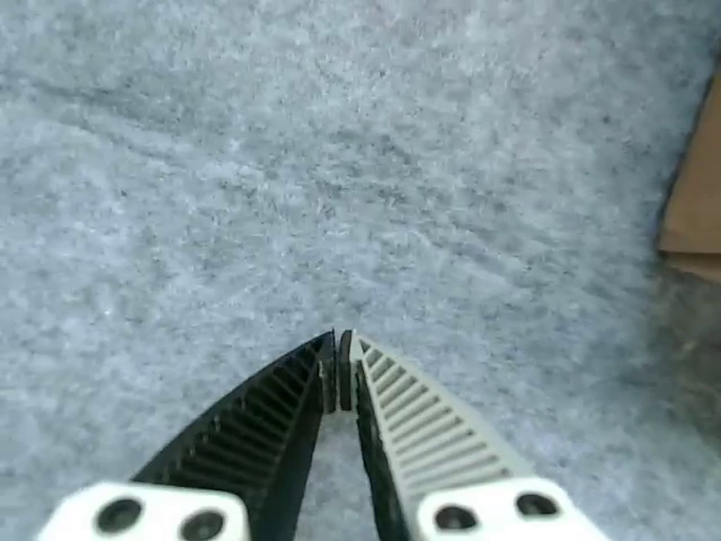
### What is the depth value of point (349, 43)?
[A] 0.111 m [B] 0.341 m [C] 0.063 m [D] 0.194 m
A

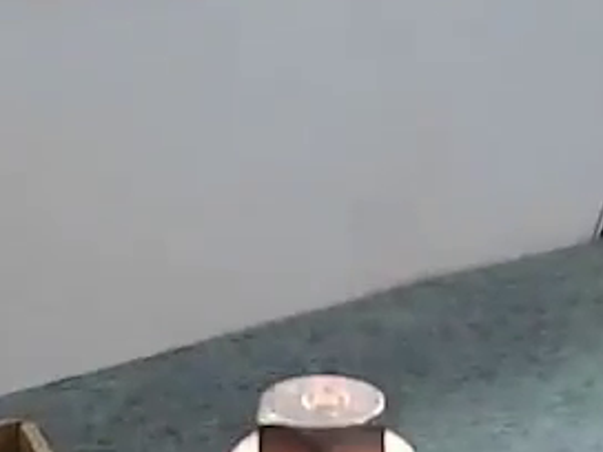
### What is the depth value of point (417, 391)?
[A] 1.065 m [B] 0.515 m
B

